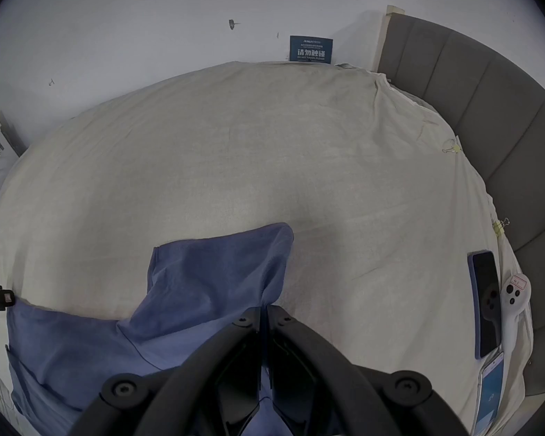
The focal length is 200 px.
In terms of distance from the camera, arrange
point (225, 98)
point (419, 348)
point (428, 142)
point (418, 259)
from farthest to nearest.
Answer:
point (225, 98)
point (428, 142)
point (418, 259)
point (419, 348)

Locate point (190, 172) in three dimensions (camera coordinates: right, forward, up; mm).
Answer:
(-125, 278, 70)

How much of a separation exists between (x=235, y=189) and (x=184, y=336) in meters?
0.186

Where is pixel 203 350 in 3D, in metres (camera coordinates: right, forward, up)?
(-0.026, 0.061, -0.050)

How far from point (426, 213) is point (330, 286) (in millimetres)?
186

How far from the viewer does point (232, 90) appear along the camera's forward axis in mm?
441

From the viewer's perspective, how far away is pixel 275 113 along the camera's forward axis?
1.176 ft

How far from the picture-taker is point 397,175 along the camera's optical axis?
26.7 cm

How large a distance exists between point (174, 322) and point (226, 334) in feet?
0.414

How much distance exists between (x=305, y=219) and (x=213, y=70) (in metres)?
0.690

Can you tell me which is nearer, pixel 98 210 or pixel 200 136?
pixel 98 210

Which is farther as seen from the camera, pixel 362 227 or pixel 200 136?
pixel 200 136

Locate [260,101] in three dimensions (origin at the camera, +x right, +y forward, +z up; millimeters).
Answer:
(-26, 392, 260)

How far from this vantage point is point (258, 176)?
269 mm

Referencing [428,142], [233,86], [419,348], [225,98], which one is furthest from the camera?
[233,86]

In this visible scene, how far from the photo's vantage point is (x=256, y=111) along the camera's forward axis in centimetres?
36.5

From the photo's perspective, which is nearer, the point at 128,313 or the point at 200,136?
the point at 128,313

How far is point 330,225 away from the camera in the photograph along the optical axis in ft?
0.748

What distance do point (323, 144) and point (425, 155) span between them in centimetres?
21.2

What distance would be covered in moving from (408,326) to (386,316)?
3.4 centimetres

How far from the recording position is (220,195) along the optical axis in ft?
0.831

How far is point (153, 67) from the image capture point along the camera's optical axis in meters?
0.573

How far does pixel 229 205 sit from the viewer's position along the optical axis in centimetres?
24.5
